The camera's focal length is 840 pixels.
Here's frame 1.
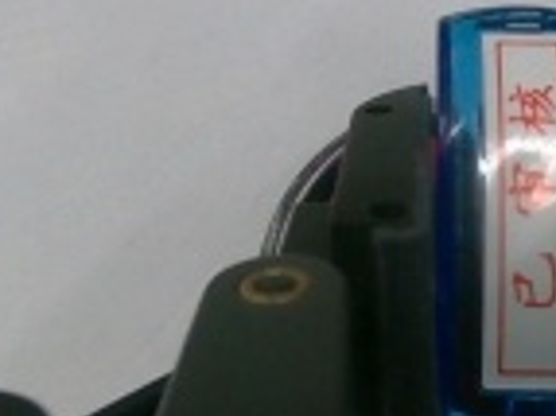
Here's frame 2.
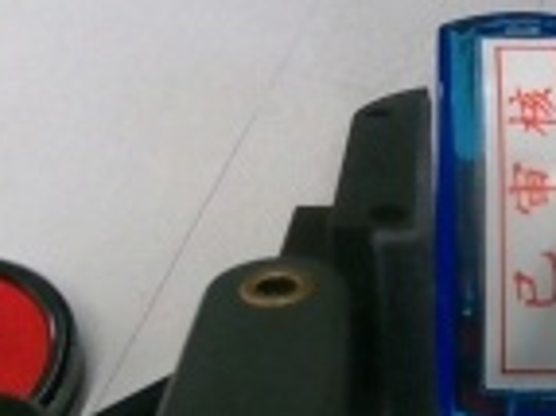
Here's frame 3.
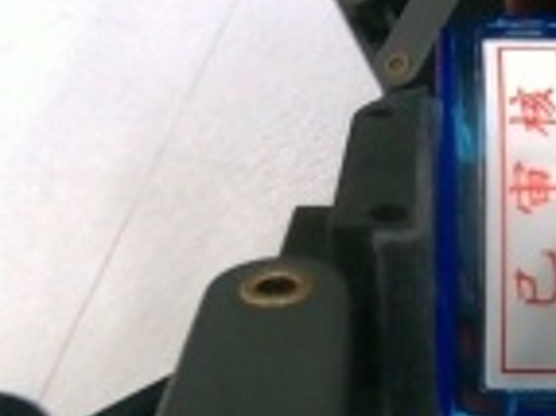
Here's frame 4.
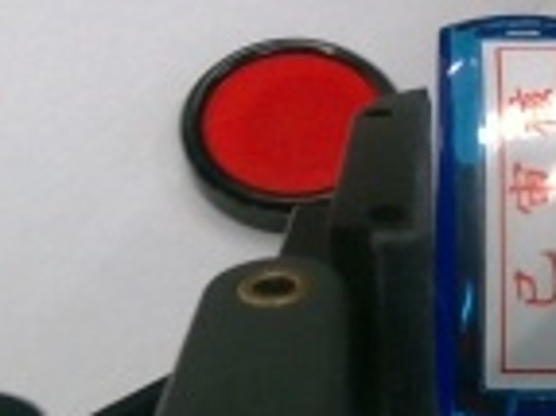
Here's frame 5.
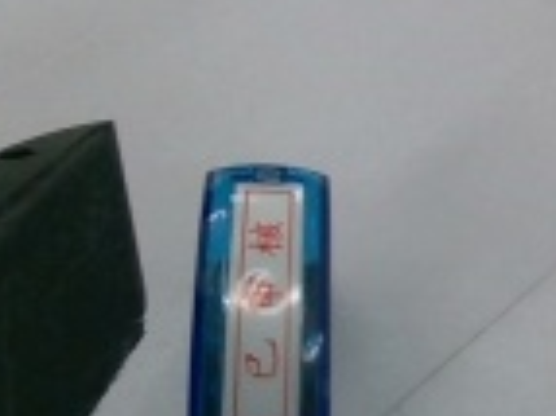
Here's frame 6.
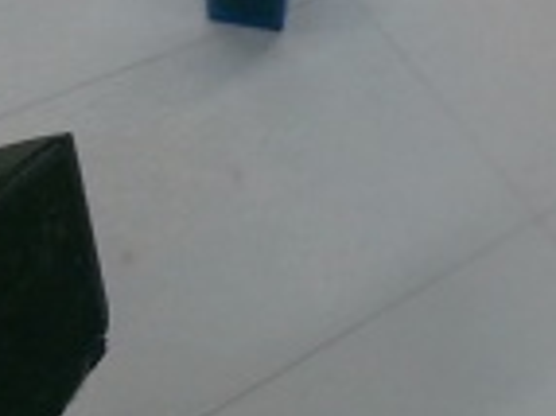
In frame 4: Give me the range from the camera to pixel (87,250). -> Looks like 25.7 centimeters.
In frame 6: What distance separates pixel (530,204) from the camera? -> Its depth is about 21.3 centimeters.
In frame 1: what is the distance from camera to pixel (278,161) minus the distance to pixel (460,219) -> Roughly 6.0 centimeters farther from the camera.
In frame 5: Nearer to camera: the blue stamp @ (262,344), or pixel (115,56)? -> Pretty sure it's the blue stamp @ (262,344).
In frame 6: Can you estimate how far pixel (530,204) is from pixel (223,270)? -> 8.0 centimeters
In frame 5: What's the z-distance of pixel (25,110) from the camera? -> Estimated at 20.1 centimeters.
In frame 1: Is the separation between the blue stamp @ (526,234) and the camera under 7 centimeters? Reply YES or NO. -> NO
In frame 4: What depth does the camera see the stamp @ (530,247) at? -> The depth is 9.3 centimeters.
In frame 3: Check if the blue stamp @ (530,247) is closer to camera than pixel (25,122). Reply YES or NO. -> YES
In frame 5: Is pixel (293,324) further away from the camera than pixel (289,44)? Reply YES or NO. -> NO
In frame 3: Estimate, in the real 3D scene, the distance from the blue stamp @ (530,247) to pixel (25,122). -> About 30.0 centimeters, straight-line.
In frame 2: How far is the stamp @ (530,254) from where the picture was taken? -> 9.4 centimeters, roughly.
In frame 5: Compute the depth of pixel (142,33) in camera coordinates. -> About 21.1 centimeters.
